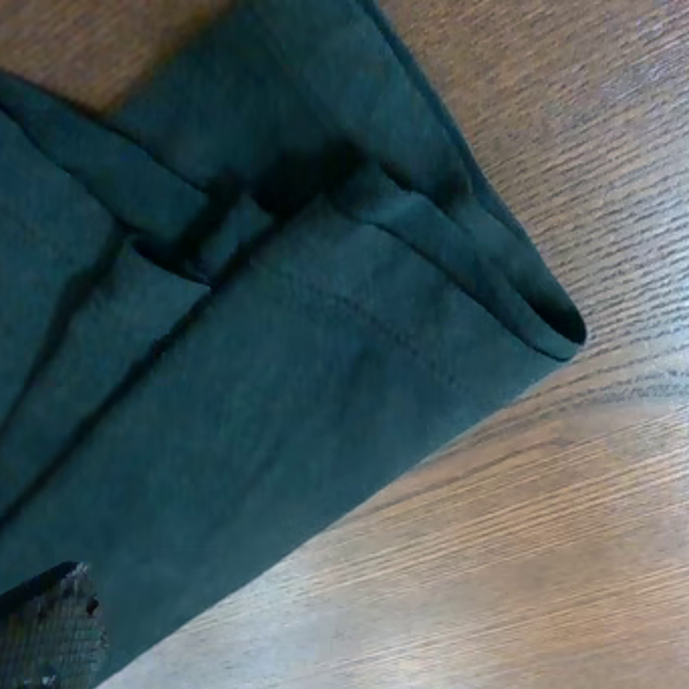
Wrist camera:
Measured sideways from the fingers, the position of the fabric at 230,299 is 4.8 cm to the left.
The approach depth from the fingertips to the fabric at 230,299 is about 9.8 cm.
